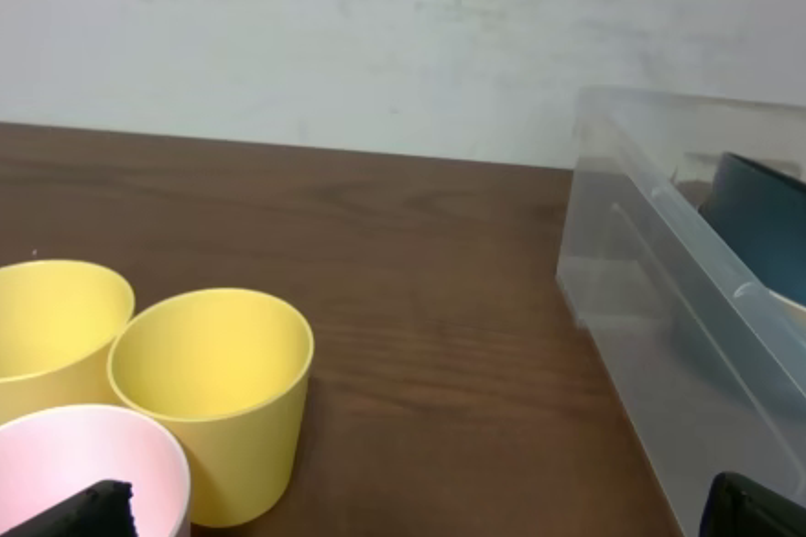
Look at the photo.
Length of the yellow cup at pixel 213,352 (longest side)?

3.7 in

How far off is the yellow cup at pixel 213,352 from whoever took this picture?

10.8 in

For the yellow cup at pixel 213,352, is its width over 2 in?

yep

